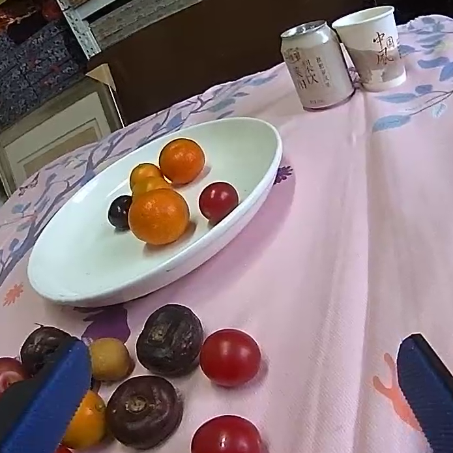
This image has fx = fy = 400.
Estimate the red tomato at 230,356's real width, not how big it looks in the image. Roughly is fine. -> ~3 cm
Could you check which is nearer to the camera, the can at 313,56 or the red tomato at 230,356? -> the red tomato
